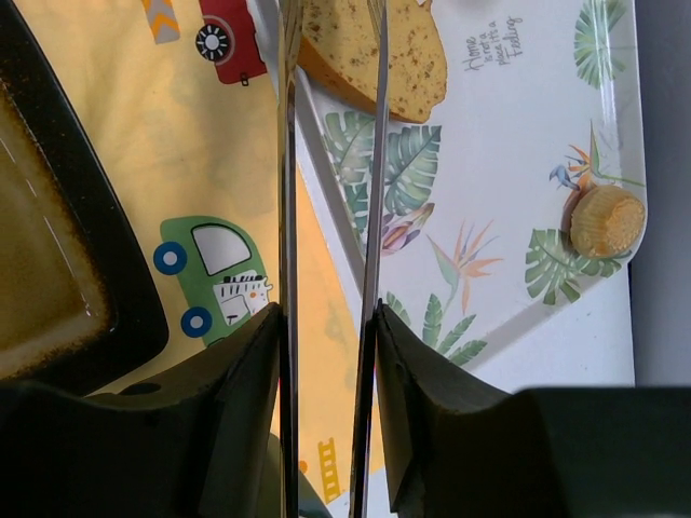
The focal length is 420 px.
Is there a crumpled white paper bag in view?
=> No.
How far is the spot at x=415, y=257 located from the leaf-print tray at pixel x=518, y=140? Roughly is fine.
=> As the crow flies, the spot at x=415, y=257 to the leaf-print tray at pixel x=518, y=140 is 13 centimeters.
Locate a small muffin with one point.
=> x=607, y=220
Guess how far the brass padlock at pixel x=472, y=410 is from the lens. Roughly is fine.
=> The camera can't see the brass padlock from here.
